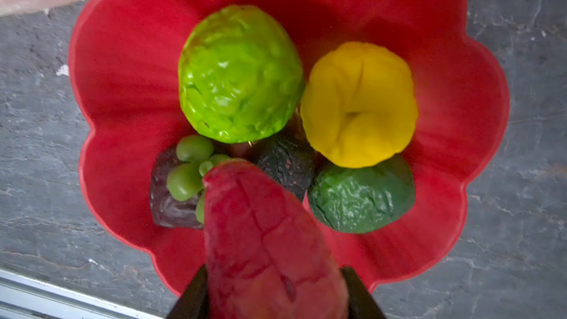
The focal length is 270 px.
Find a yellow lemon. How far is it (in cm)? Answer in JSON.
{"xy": [360, 105], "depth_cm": 13.4}
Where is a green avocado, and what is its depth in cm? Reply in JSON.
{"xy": [362, 195], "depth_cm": 16.4}
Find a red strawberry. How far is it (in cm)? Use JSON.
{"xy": [269, 249], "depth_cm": 7.3}
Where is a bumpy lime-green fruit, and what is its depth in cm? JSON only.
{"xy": [240, 75], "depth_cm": 12.5}
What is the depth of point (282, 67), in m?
0.133
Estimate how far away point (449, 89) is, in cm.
16.4
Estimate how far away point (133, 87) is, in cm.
17.1
